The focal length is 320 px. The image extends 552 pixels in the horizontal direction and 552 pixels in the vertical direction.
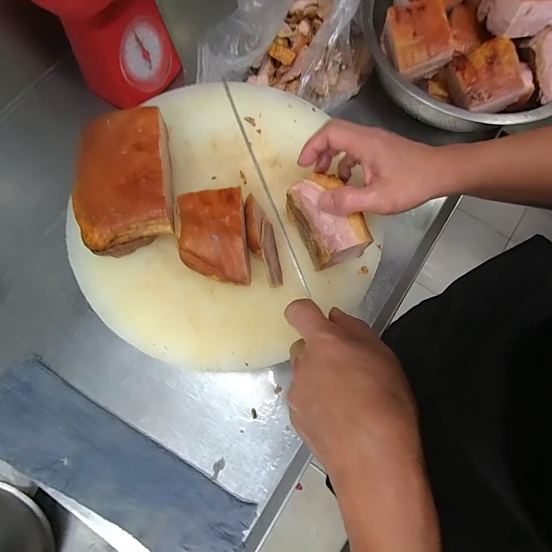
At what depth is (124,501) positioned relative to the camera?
15.30 inches

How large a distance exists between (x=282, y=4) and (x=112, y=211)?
44.2 centimetres

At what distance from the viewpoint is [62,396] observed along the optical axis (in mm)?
419

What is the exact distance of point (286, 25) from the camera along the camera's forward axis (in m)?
0.52

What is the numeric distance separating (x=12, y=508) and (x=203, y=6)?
1.08 metres

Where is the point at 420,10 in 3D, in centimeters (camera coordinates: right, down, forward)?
(19.8, -36.3, 44.3)

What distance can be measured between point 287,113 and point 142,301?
295 millimetres

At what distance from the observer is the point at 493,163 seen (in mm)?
282

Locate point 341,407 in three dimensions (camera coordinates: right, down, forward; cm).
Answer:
(4.1, 8.2, 20.2)

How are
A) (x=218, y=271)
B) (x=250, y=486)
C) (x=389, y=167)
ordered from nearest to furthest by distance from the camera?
(x=389, y=167) < (x=218, y=271) < (x=250, y=486)

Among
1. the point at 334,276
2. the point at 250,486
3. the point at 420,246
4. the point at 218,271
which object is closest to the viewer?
the point at 218,271

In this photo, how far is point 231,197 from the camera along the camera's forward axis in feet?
1.11

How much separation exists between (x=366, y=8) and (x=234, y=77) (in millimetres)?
217

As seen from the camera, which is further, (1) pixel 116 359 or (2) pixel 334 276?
(1) pixel 116 359

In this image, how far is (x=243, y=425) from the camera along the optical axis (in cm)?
42.2

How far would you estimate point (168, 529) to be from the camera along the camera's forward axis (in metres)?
0.38

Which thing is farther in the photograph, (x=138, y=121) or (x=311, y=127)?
(x=311, y=127)

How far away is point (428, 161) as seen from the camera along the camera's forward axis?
0.944ft

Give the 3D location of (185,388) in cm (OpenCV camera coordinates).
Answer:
(-12.1, 14.9, 43.1)

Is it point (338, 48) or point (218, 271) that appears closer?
point (218, 271)

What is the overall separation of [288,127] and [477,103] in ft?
0.85

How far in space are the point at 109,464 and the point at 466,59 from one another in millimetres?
704

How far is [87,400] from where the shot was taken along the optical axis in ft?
1.39
